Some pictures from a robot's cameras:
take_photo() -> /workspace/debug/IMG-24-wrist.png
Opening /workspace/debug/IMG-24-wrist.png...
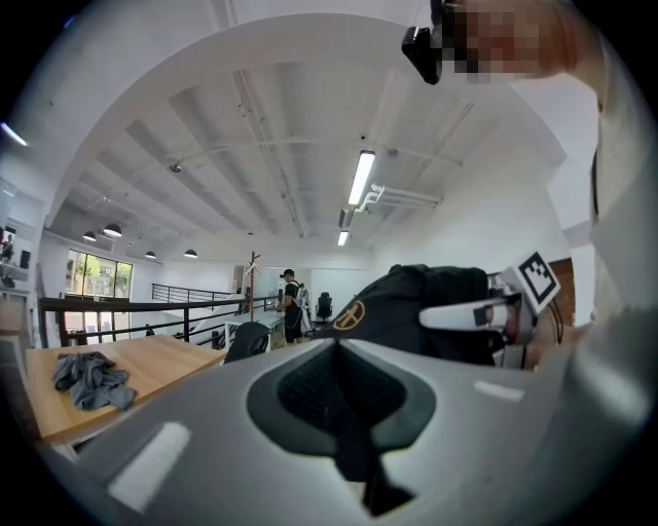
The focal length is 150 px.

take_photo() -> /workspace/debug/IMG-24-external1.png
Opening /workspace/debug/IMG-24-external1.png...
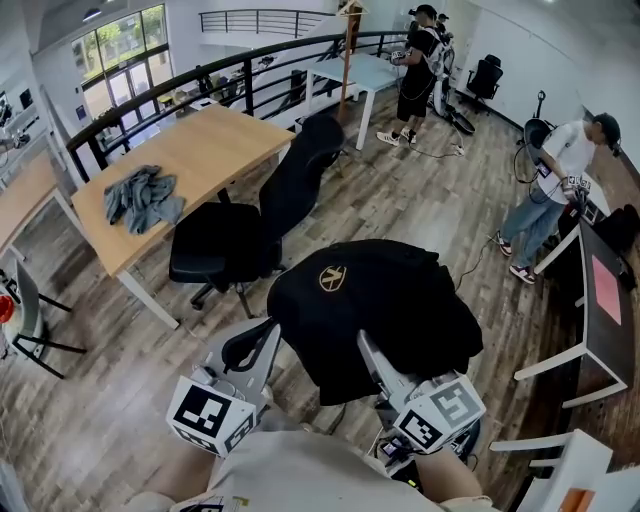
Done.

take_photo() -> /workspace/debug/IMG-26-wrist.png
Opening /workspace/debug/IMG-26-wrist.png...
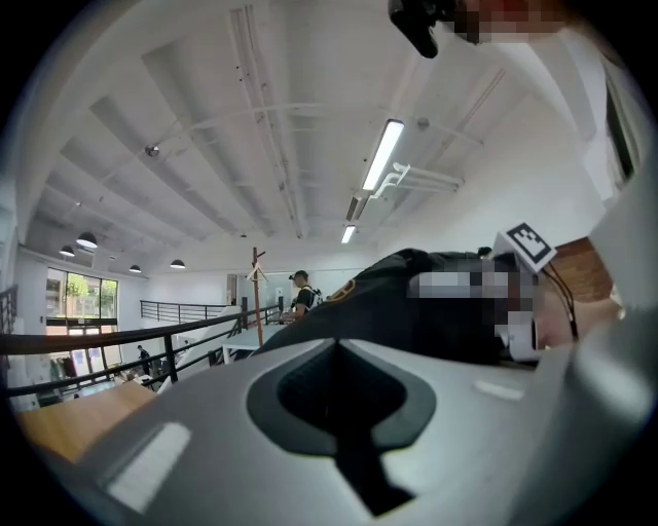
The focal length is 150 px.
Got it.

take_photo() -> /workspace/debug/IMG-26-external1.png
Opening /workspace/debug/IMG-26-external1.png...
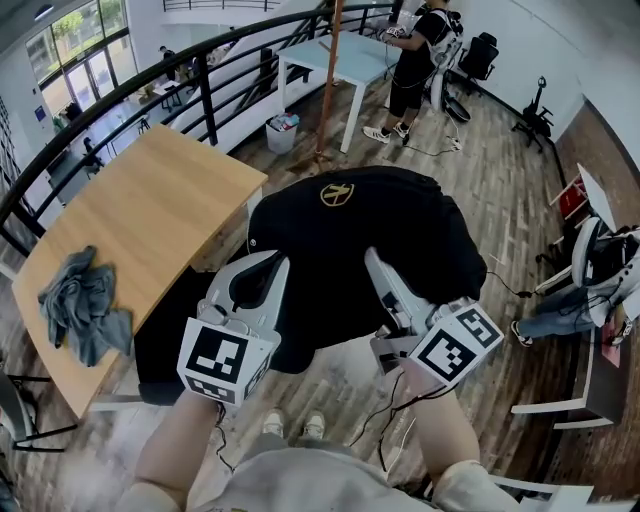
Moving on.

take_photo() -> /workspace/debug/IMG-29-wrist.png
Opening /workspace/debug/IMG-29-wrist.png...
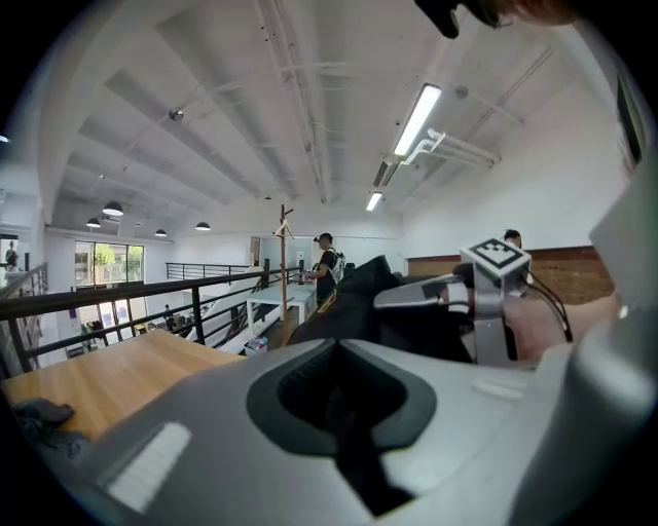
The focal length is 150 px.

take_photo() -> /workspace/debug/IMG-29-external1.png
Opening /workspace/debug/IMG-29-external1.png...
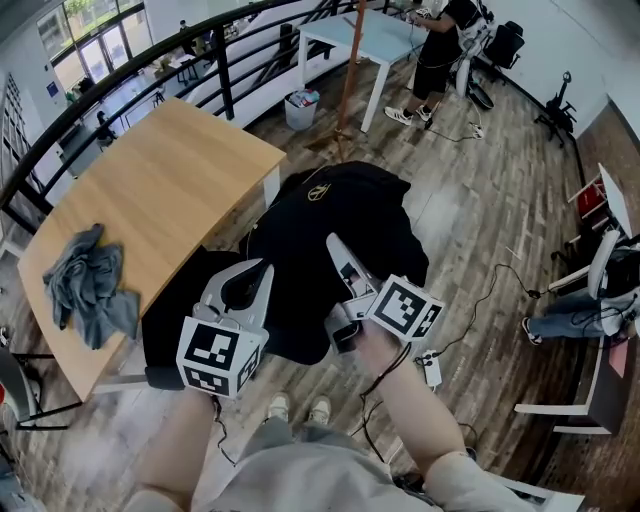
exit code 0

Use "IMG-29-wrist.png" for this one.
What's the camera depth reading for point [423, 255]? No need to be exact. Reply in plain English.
The depth is 14ft.

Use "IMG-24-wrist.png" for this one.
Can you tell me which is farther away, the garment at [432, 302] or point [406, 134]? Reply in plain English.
Point [406, 134] is further.

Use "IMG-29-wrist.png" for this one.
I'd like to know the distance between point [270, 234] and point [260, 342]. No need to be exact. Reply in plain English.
~16ft

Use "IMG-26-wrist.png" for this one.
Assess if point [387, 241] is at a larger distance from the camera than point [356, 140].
Yep

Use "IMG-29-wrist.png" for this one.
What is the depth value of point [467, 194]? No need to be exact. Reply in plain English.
The depth is 7ft.

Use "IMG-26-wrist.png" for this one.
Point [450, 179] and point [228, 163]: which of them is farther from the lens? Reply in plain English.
Point [228, 163], by depth.

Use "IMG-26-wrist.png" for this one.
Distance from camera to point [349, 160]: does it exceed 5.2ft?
Yep

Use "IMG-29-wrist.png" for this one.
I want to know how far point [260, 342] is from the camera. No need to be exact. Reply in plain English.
About 5ft.

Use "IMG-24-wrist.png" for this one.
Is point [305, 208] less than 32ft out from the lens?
Yep

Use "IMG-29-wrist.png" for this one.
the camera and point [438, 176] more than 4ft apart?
Yep

